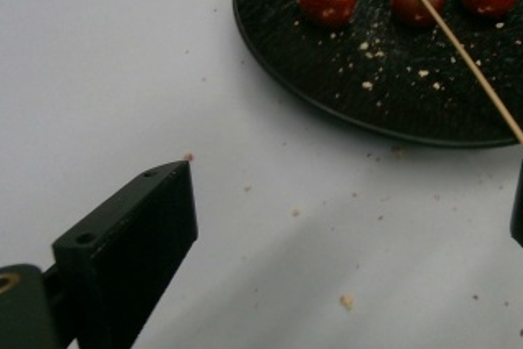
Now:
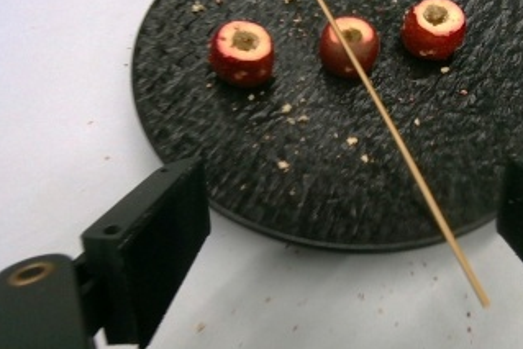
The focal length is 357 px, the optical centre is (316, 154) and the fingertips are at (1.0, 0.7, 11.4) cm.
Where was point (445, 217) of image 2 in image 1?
[518, 125]
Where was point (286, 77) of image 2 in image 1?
[360, 24]
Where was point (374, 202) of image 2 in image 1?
[449, 115]
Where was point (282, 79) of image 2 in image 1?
[358, 25]
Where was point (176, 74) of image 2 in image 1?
[269, 10]
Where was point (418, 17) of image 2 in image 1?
out of view
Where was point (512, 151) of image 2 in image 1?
out of view
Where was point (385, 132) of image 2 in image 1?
[452, 68]
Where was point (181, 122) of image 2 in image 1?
[277, 45]
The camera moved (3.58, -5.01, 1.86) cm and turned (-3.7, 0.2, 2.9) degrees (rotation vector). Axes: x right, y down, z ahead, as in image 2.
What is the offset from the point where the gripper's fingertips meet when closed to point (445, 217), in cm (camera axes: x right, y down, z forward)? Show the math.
In image 1: (518, 125)
Lens distortion: small
Corrected for the turn = (518, 125) rotated by (3.7, -0.2, -2.9) degrees = (516, 91)
Disparity in y = 91 − 217 = -126 px
Pixels from centre = 91 − 154 = -63 px
Depth = (focal length × move down − pixels from centre × move ahead) ÷ disparity = (357 × (-5.01) − (-63) × 1.86) ÷ (-126) = (-1788.57 − (-117.18)) ÷ (-126) = -1671.39 ÷ (-126) = 13.3 cm
Right of the camera = (x − centre x) × depth ÷ focal length = (445 − 316) × 13.3 ÷ 357 = 4.8 cm
Down from the camera = (y − centre y) × depth ÷ focal length = (217 − 154) × 13.3 ÷ 357 = 2.3 cm
Offset = (right, down, depth) − fingertips = (4.8, 2.3, 13.3) − (1.0, 0.7, 11.4) = (3.8, 1.6, 1.9) cm
Between the fingers? no
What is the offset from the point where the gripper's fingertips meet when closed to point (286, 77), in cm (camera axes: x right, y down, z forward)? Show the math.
In image 1: (360, 24)
Lens distortion: small
Corrected for the turn = (360, 24) rotated by (3.7, -0.2, -2.9) degrees = (352, -5)
Disparity in y = -5 − 77 = -82 px
Pixels from centre = -5 − 154 = -159 px
Depth = (focal length × move down − pixels from centre × move ahead) ÷ disparity = (357 × (-5.01) − (-159) × 1.86) ÷ (-82) = (-1788.57 − (-295.74)) ÷ (-82) = -1492.83 ÷ (-82) = 18.2 cm
Right of the camera = (x − centre x) × depth ÷ focal length = (286 − 316) × 18.2 ÷ 357 = -1.5 cm
Down from the camera = (y − centre y) × depth ÷ focal length = (77 − 154) × 18.2 ÷ 357 = -3.9 cm
Offset = (right, down, depth) − fingertips = (-1.5, -3.9, 18.2) − (1.0, 0.7, 11.4) = (-2.5, -4.6, 6.8) cm
Between the fingers? no
